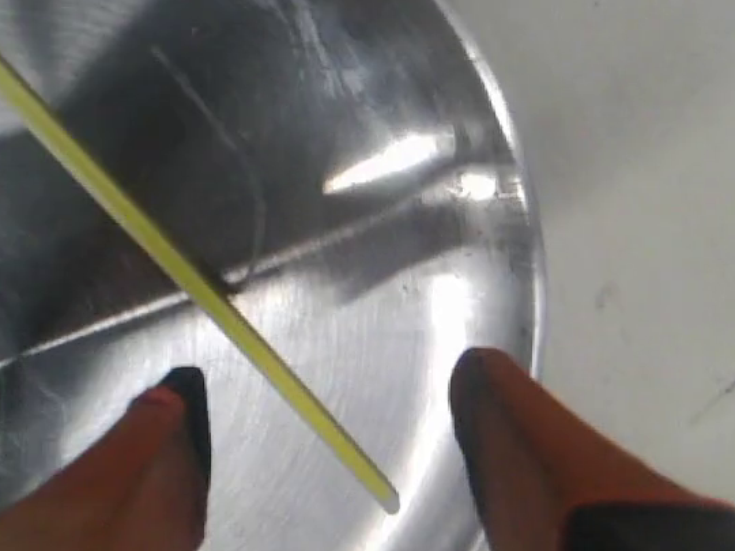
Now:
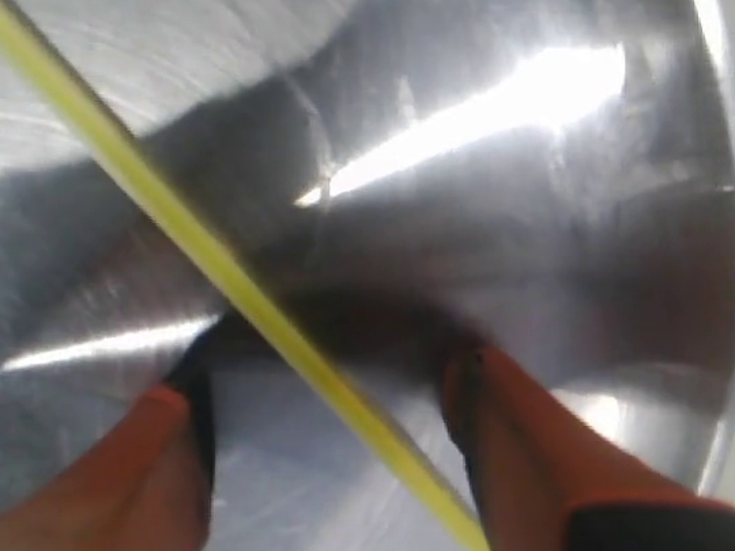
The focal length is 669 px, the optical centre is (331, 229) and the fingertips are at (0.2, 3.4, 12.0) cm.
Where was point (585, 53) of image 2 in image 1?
[431, 131]
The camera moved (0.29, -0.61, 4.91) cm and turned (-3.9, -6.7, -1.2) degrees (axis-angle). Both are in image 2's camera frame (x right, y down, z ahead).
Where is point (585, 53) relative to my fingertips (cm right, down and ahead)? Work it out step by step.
Match in image 1: (431, 131)
Lens distortion: small
Without the rotation = (431, 131) rotated by (3.9, 6.7, 1.2) degrees = (517, 84)
Shift in x = 517 − 585 = -68 px
Pixels from centre = 517 − 331 = 186 px
Depth = (focal length × move right − pixels from centre × move ahead) / shift = (669 × 0.29 − 186 × 4.91) / (-68) = (194.01 − 913.26) / (-68) = -719.25 / (-68) = 10.6 cm
Right of the camera = (x − centre x) × depth / focal length = (585 − 331) × 10.6 / 669 = 4.0 cm
Down from the camera = (y − centre y) × depth / focal length = (53 − 229) × 10.6 / 669 = -2.8 cm
From the fingertips = (right, down, depth) − fingertips = (4.0, -2.8, 10.6) − (0.2, 3.4, 12.0) = (3.8, -6.2, -1.4) cm
If I closed now, would that point be between the fingertips? no
